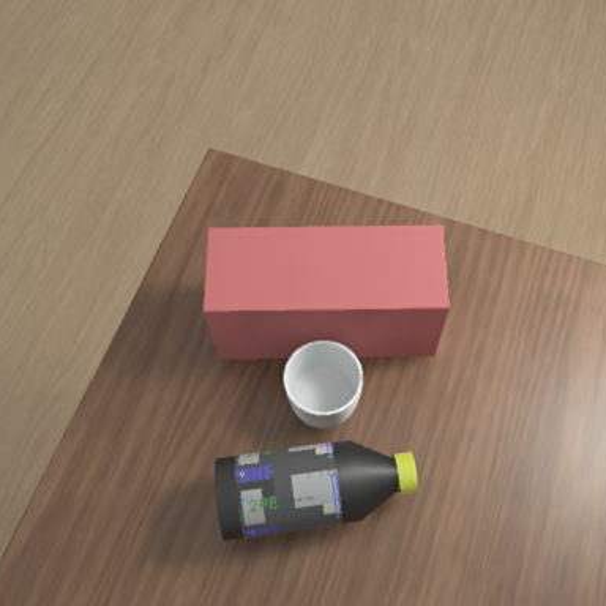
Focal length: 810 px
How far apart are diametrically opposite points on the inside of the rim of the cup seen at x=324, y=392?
Around 5.7 cm
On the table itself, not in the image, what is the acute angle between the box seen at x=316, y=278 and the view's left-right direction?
Around 0 degrees
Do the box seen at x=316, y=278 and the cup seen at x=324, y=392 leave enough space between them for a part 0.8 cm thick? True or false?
False
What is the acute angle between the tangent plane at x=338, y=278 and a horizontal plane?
Around 0 degrees
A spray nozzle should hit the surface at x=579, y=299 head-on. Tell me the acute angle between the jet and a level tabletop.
Around 90 degrees
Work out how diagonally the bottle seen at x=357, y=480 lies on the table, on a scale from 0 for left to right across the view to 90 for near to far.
Around 7 degrees
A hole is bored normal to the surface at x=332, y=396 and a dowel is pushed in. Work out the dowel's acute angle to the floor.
Around 90 degrees
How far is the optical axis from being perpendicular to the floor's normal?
Around 64 degrees
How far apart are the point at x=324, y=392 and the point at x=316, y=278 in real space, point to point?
Around 10.9 cm
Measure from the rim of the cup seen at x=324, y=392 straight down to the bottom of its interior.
Around 4.4 cm
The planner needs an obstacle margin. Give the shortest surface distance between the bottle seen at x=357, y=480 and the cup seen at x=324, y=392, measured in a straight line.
Around 1.8 cm
